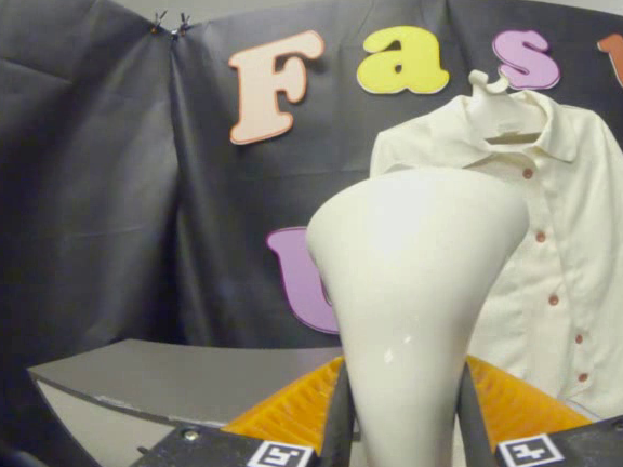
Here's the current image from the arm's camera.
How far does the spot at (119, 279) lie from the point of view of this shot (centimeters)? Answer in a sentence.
The range from the camera to the spot at (119, 279) is 68.3 cm.
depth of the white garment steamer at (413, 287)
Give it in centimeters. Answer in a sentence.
The distance from the camera to the white garment steamer at (413, 287) is 11.7 cm.
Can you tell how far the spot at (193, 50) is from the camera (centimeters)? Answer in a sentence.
The scene depth at the spot at (193, 50) is 88.1 cm.
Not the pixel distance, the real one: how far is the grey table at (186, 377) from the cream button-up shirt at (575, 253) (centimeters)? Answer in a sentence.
A straight line from the grey table at (186, 377) to the cream button-up shirt at (575, 253) would be 57.5 cm long.
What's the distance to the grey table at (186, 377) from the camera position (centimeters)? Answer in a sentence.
From the lens, the grey table at (186, 377) is about 45.7 cm away.
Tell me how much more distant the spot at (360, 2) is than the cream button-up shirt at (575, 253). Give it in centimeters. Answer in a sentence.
How much farther the spot at (360, 2) is than the cream button-up shirt at (575, 253) from the camera: 44.7 cm.
